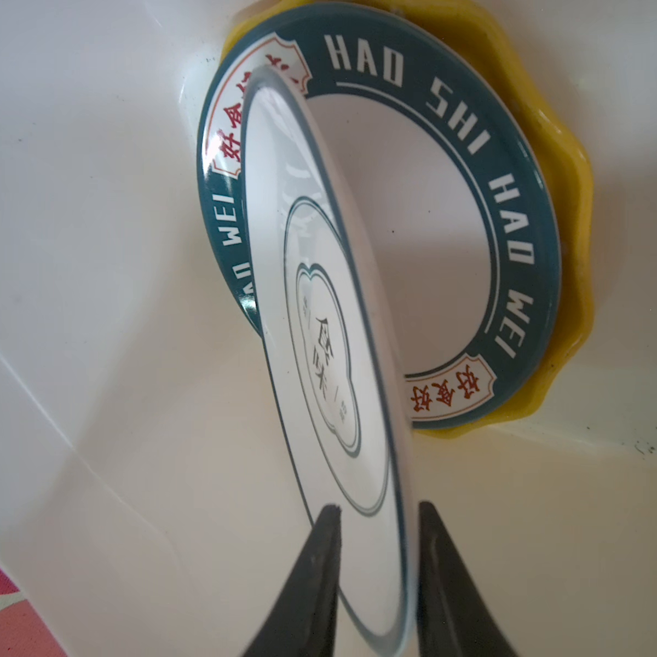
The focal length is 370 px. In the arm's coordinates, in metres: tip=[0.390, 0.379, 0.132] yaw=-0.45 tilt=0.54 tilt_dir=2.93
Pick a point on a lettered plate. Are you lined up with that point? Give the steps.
Lettered plate: pixel (422, 135)
Spot straight below the gripper: (382, 513)
Offset right in the image ≈ -0.028 m (as if seen from straight overhead; perspective puts the point's pixel right of the landing spot)
Offset up in the image ≈ 0.076 m
Image right, in the arm's axes = (cos(yaw), sin(yaw)) = (cos(-0.45), sin(-0.45)) = (0.900, -0.435)
Image up, in the arm's axes = (-sin(yaw), cos(yaw)) = (0.435, 0.900)
Move = offset right × image right + offset up × image up = -0.028 × (0.900, -0.435) + 0.076 × (0.435, 0.900) = (0.008, 0.081) m
Goal = tip + move = (0.390, 0.379) + (0.008, 0.081) = (0.398, 0.460) m
Length of the move = √(0.008² + 0.081²) = 0.081 m
Lined up (within 0.02 m)? 0.081 ≥ 0.02, so no
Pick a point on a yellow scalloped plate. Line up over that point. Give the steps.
Yellow scalloped plate: pixel (459, 21)
Spot straight below the gripper: (382, 513)
Offset right in the image ≈ -0.020 m (as if seen from straight overhead; perspective puts the point's pixel right of the landing spot)
Offset up in the image ≈ 0.103 m
Image right, in the arm's axes = (cos(yaw), sin(yaw)) = (cos(-0.45), sin(-0.45)) = (0.900, -0.435)
Image up, in the arm's axes = (-sin(yaw), cos(yaw)) = (0.435, 0.900)
Move = offset right × image right + offset up × image up = -0.020 × (0.900, -0.435) + 0.103 × (0.435, 0.900) = (0.027, 0.101) m
Goal = tip + move = (0.390, 0.379) + (0.027, 0.101) = (0.417, 0.480) m
Length of the move = √(0.027² + 0.101²) = 0.105 m
Lined up before moving (within 0.02 m)? 0.105 ≥ 0.02, so no
